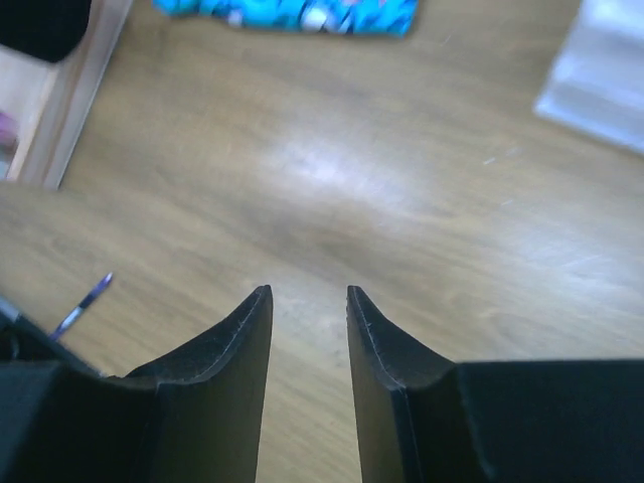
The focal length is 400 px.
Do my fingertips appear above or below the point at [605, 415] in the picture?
above
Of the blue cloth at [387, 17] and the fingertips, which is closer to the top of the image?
the blue cloth at [387, 17]
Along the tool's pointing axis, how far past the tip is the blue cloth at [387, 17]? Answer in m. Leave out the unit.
0.290
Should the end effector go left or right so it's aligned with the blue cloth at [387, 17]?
right
